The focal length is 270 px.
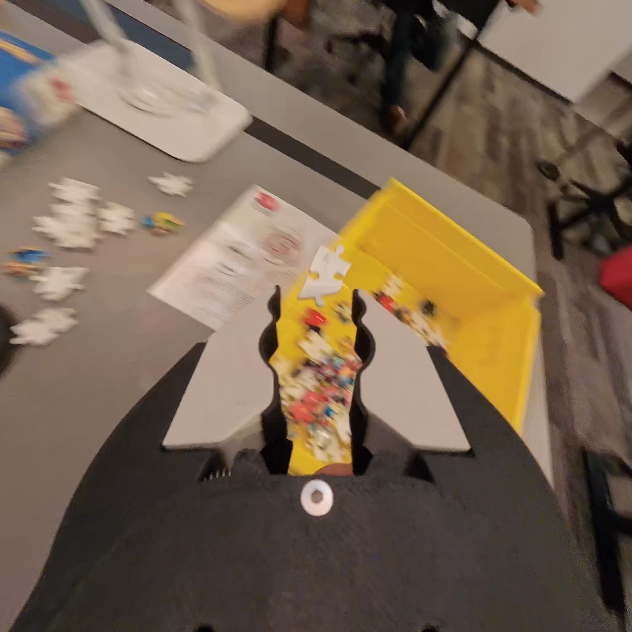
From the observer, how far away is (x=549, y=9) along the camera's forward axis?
2706 millimetres

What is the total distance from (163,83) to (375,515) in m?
0.557

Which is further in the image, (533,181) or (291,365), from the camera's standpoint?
(533,181)

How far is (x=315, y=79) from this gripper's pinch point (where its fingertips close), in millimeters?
2336

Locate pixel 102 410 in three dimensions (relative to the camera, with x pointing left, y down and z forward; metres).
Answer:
(0.179, 0.079, 0.223)

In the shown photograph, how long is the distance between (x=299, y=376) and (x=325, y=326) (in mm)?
68

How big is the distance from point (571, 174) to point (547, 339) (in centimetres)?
213.0

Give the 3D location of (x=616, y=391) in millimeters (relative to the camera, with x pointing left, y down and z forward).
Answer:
(-1662, 419, 1466)

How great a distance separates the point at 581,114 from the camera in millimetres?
3234

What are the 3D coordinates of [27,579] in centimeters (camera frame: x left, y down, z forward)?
(19.1, 17.5, 17.6)

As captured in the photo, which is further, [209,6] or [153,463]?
[209,6]

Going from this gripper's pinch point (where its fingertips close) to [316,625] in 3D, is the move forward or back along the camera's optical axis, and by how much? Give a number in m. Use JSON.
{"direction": "back", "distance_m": 0.116}

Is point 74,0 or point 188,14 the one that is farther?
point 74,0

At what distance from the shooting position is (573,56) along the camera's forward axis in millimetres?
2928

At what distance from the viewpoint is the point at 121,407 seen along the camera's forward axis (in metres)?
0.228

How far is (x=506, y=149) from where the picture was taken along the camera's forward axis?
7.565 feet

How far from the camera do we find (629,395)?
1.484 metres

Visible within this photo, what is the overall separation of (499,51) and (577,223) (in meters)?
2.739

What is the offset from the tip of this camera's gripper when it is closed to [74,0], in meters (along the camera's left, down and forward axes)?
(0.380, -0.482, 0.264)

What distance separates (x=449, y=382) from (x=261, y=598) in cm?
6.6

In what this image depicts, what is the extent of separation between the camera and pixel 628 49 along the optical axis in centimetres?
277.8

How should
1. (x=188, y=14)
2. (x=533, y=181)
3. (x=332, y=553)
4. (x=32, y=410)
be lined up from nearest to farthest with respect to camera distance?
1. (x=332, y=553)
2. (x=32, y=410)
3. (x=188, y=14)
4. (x=533, y=181)

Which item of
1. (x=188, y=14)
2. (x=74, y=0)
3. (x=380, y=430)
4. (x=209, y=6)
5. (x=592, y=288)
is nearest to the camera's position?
(x=380, y=430)

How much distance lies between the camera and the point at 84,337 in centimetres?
24.0

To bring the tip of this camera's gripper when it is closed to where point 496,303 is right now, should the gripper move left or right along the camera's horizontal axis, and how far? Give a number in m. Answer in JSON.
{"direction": "right", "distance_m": 0.225}

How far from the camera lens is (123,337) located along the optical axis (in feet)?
0.819

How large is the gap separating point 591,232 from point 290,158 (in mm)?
2865
